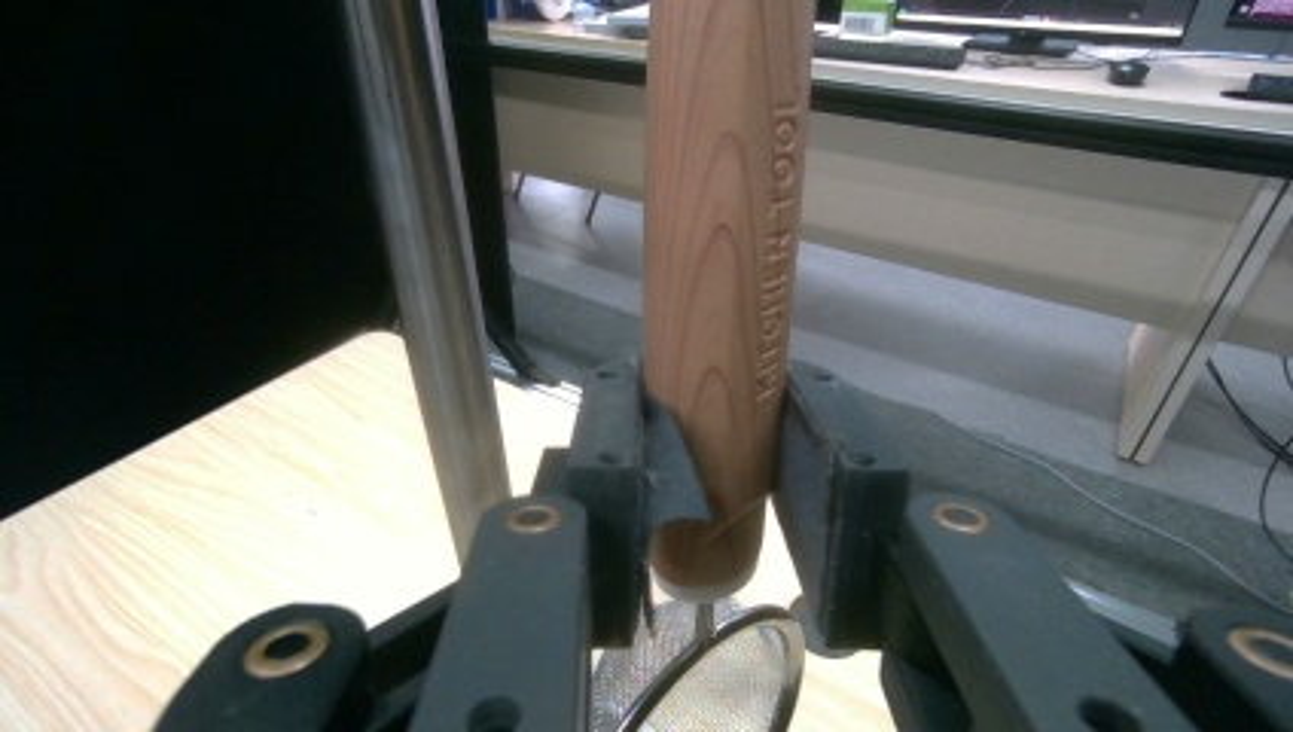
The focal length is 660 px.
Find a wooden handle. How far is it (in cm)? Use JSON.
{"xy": [730, 56], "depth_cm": 7.6}
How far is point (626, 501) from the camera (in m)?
0.076
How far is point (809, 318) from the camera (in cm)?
197.4
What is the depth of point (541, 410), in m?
0.593
